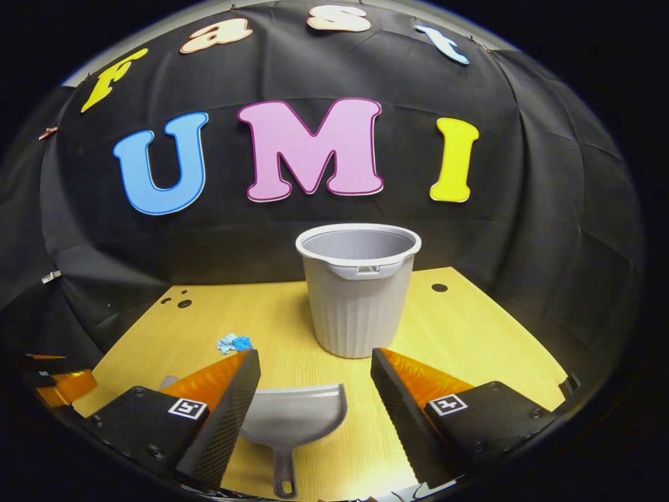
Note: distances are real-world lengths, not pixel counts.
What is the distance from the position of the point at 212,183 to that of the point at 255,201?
12.4 cm

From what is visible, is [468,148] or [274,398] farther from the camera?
[468,148]

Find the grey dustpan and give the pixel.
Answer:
(293, 426)

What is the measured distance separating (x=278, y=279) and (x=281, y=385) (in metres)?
0.38

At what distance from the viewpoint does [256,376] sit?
0.404 feet

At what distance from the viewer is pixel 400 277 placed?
12.28 inches

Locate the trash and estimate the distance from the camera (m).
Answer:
(234, 342), 0.393 m

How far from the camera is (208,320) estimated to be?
491mm

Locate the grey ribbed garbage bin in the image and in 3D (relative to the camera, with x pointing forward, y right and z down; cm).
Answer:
[358,288], at (30.2, 3.4, 5.9)

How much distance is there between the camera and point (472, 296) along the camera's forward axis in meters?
0.52

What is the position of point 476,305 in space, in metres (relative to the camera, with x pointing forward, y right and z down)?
(0.478, 0.374, 0.155)

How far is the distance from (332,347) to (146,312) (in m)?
0.59

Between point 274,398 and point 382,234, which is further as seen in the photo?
point 382,234

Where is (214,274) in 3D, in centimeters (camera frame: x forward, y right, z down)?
(60.5, -36.5, 8.0)

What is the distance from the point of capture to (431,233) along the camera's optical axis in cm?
59.7

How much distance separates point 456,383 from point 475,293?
55.8 centimetres

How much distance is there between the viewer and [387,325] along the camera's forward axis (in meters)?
0.35

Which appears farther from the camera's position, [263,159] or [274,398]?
[263,159]

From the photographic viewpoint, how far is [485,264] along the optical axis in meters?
0.66

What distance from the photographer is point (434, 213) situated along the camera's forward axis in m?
0.56
